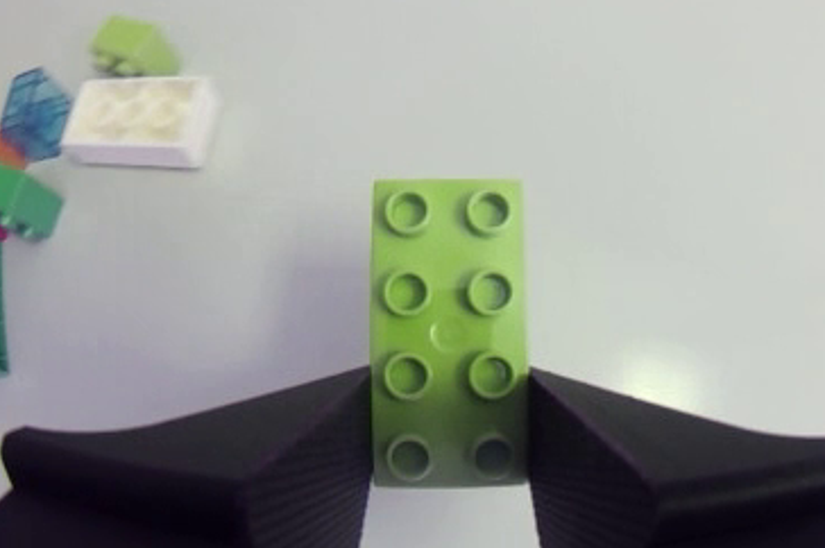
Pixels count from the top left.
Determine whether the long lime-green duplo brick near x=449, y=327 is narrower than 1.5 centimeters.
No

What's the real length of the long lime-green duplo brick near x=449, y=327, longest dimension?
6.3 centimeters

